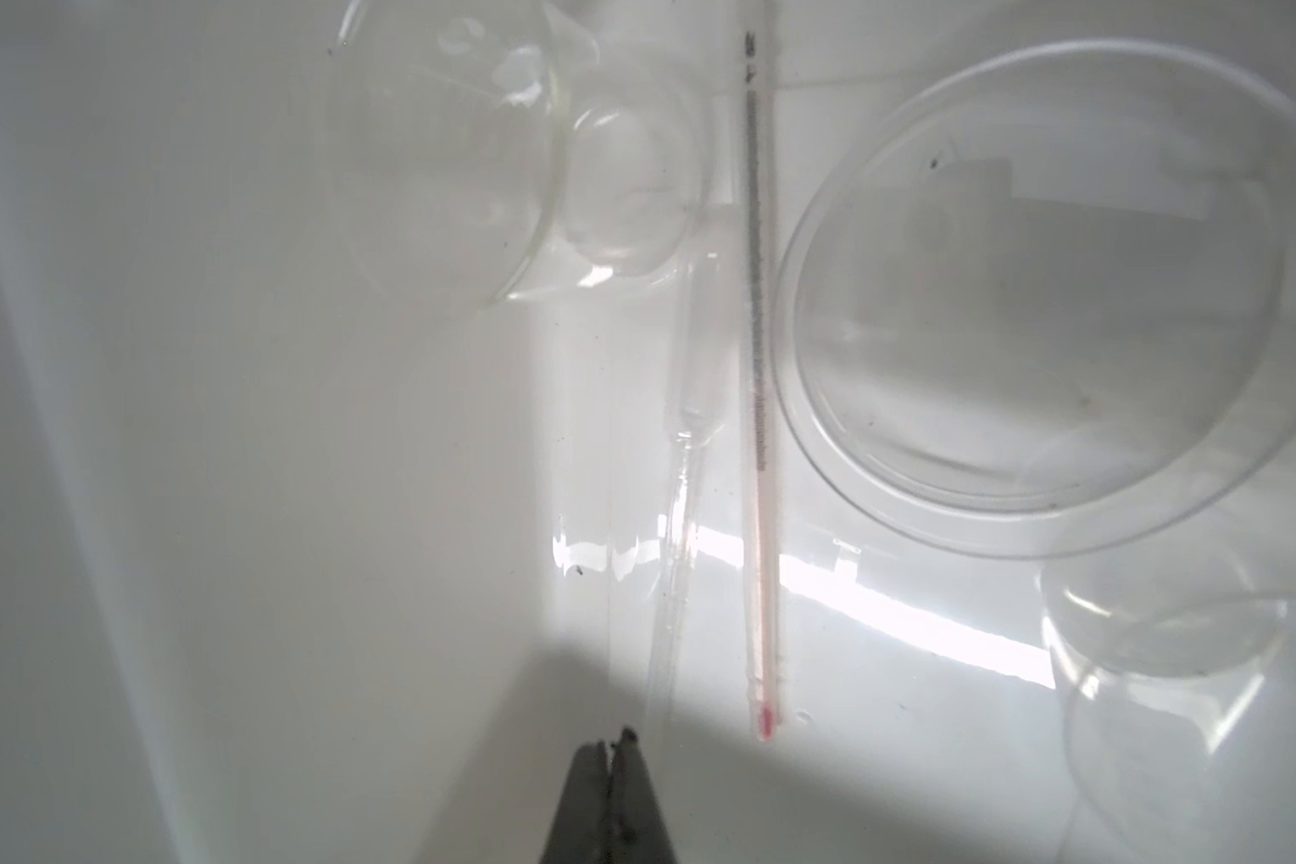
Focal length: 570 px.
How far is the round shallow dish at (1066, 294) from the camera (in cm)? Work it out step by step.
Physical size ≈ 10.1 cm
Opposite edges: (972, 68), (1152, 529)
Size in pixels = √((1152 - 972)² + (529 - 68)²) = 495 px
Distance from the camera = focal length · physical size / size in pixels = 570 · 10.1 / 495 = 11.6 cm
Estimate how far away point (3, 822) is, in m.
0.092
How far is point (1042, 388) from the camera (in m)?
0.127
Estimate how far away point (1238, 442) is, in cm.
11.5
